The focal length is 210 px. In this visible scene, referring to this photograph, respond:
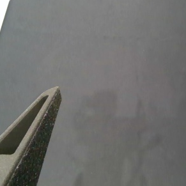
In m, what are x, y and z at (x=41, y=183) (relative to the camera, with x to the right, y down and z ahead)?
(-0.081, 0.147, 0.344)

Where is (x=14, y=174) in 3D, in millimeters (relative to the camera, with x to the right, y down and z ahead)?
(-26, 28, 74)

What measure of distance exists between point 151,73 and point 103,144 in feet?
0.590

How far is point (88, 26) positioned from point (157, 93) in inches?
8.73

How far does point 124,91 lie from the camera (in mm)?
409

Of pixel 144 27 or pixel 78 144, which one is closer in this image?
pixel 78 144

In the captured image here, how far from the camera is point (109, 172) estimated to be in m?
0.344

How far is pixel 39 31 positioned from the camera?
48.3 centimetres

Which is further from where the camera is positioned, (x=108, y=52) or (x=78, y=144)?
(x=108, y=52)

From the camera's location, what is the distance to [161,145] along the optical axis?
35.8 centimetres

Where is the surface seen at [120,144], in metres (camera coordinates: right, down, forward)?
(0.050, 0.092, 0.364)

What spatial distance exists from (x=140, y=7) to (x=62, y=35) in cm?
20.5

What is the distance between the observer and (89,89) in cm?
41.4

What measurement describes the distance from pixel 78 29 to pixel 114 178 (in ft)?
1.076

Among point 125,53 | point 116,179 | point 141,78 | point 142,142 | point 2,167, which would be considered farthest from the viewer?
point 125,53

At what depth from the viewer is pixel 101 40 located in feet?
1.530

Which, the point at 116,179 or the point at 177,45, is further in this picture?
the point at 177,45

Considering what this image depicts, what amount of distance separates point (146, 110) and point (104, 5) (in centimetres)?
28.7

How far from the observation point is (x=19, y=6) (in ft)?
1.699

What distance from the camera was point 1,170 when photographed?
74mm

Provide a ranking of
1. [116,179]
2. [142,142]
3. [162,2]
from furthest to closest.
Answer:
[162,2] → [142,142] → [116,179]

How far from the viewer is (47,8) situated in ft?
1.683

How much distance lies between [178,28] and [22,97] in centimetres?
37.8
